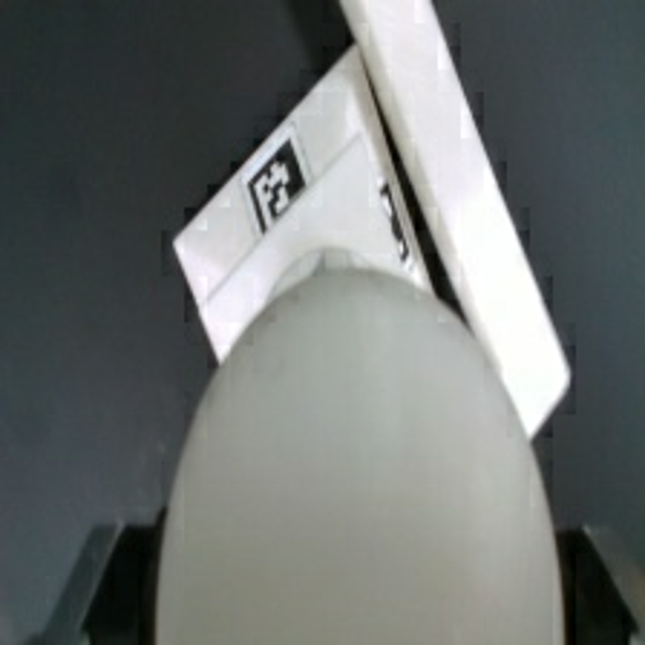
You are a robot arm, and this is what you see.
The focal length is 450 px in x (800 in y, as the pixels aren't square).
For the log: distance between the surface at (159, 300) and the surface at (525, 128) (cm)? Answer in JSON.
=> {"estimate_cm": 16.4}
Does the surface at (620, 200) fall at a range of less than 8.4 cm from the camera? Answer in JSON.
=> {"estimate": false}
How long would a straight line from the surface at (413, 459) to the surface at (338, 90) be (cm)? Answer in JSON.
=> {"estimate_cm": 14.0}
Quick check: how far is the surface at (620, 200) from the surface at (50, 53) (cm)? Answer in JSON.
=> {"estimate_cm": 24.6}
Which is the far one, the surface at (50, 53) or the surface at (413, 459)? Answer in JSON.
=> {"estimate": "surface at (50, 53)"}
distance from camera to the surface at (525, 128) (cm)? Answer in JSON.
=> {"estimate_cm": 19.9}
